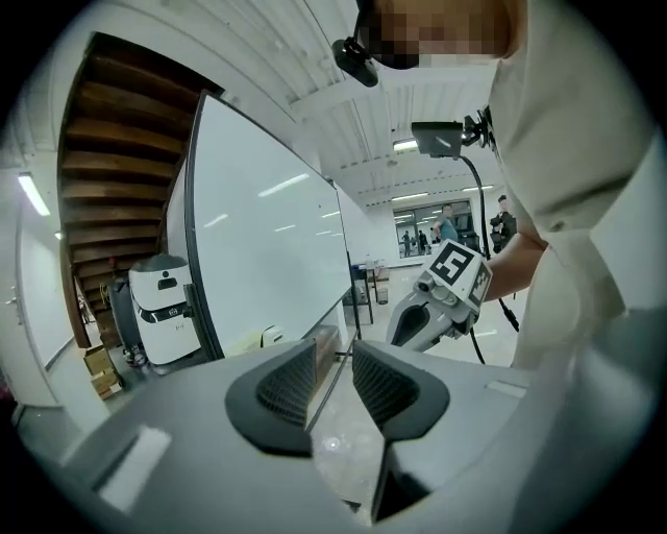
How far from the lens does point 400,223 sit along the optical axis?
175.67 inches

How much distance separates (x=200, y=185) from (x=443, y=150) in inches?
21.18

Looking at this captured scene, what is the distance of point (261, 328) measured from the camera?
1.422ft

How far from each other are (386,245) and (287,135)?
3.915 metres

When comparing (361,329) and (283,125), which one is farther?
(361,329)

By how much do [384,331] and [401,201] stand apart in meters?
4.039

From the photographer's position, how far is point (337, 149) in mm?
2325

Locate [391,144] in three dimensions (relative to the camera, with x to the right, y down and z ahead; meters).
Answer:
(1.042, -2.108, 2.259)

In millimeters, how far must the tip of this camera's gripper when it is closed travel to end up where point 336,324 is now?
1780

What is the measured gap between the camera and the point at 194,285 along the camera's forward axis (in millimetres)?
267

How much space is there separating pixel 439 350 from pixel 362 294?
4.375ft

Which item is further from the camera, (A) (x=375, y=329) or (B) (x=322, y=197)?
(A) (x=375, y=329)

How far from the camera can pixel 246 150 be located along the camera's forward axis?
1.408 feet

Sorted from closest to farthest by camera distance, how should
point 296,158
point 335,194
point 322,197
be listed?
point 296,158
point 322,197
point 335,194

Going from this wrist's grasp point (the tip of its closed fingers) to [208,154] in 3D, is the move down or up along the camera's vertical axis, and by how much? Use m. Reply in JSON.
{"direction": "up", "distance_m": 0.346}

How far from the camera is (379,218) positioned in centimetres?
455.6

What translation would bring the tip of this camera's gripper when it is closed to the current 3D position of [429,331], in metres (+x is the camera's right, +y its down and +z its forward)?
(0.123, 0.036, 0.071)

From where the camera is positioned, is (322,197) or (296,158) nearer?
(296,158)

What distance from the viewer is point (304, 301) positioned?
2.238 ft

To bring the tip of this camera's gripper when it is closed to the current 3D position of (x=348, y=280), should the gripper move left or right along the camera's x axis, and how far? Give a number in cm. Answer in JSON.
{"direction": "right", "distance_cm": 13.6}

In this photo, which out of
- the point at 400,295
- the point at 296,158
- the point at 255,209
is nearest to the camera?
the point at 255,209

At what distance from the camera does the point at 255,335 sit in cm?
39.0

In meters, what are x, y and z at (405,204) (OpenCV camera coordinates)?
(2.297, -1.853, 4.432)

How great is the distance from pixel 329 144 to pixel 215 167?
2.488m

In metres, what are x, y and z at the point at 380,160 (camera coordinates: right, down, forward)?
(0.996, -2.124, 2.767)

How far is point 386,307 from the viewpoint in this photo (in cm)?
275.5

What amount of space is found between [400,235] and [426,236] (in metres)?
0.836
